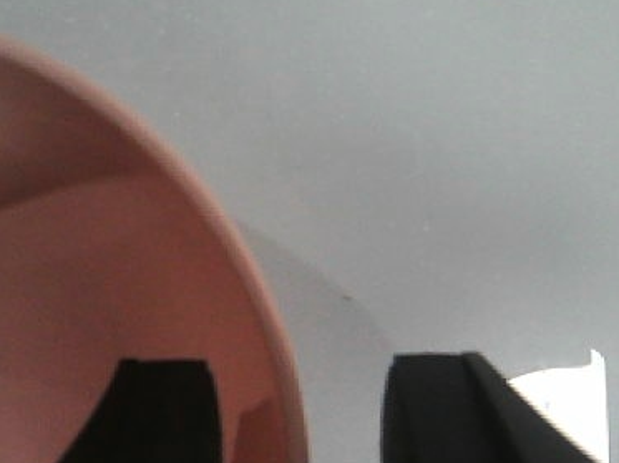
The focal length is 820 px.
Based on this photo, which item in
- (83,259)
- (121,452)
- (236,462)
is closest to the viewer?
(121,452)

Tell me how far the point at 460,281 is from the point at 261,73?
0.061 meters

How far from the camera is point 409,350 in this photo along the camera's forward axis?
0.173 meters

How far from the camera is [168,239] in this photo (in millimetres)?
163

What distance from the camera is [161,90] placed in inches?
6.78

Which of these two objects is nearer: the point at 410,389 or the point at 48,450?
the point at 410,389

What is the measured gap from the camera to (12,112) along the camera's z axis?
0.470 feet

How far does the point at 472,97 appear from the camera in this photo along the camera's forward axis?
0.557 feet

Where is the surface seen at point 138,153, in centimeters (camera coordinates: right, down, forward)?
(-3.4, -1.6, 16.3)

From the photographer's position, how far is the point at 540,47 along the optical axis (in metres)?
0.168

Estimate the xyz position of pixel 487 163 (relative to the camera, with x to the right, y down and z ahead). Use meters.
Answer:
(0.037, -0.014, 0.171)

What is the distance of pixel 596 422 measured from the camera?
17.4 centimetres

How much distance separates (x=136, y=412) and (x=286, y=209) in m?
0.082

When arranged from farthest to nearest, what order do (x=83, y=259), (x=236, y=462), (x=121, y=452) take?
(x=83, y=259) → (x=236, y=462) → (x=121, y=452)

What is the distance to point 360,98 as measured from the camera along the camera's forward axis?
0.560 ft

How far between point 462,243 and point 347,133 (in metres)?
0.033

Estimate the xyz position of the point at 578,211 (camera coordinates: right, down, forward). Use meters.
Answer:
(0.055, -0.004, 0.171)

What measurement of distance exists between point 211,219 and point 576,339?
0.080m

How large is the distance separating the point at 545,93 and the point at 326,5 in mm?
49

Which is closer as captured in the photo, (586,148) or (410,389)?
(410,389)

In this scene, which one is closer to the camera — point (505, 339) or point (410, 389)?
point (410, 389)

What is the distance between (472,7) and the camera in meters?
0.168
